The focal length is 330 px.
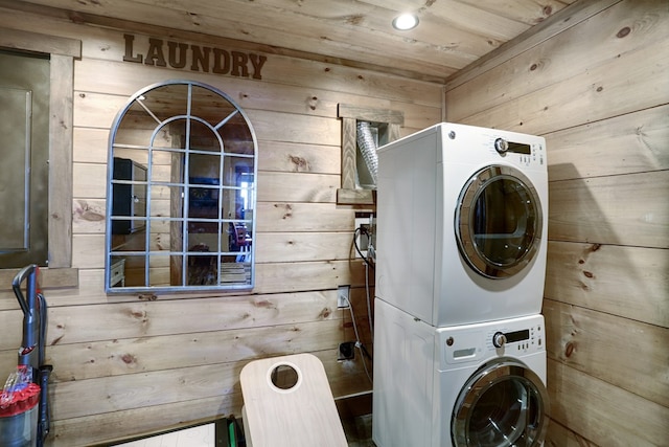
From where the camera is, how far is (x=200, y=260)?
1.81 metres

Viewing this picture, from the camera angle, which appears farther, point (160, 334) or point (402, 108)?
point (402, 108)

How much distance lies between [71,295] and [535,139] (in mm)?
2318

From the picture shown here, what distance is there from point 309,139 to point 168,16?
0.92 meters

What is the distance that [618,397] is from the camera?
1.34 meters

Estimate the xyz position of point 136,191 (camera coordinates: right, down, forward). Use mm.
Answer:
(-1023, -167, 1695)

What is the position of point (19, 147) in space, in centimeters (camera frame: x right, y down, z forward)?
(-148, -36, 155)

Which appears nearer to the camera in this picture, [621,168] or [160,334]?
[621,168]

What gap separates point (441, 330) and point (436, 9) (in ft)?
4.72

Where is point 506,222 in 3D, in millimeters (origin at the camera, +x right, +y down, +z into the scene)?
(754, -5, 1438)

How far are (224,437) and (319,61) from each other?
216 cm

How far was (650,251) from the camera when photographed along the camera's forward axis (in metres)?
1.24

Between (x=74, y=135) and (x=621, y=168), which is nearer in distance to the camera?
(x=621, y=168)

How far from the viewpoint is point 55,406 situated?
161cm

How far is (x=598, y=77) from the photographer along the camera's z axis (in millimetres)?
1417

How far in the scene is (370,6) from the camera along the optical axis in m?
1.53

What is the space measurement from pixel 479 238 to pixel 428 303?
0.34m

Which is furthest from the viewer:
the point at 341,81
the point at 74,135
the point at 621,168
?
the point at 341,81

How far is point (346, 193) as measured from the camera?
2.06 m

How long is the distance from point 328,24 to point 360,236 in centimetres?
119

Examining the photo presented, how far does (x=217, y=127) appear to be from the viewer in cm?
182

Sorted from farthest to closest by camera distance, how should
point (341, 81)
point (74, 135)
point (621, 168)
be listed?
point (341, 81) > point (74, 135) > point (621, 168)

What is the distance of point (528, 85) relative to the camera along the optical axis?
68.8 inches
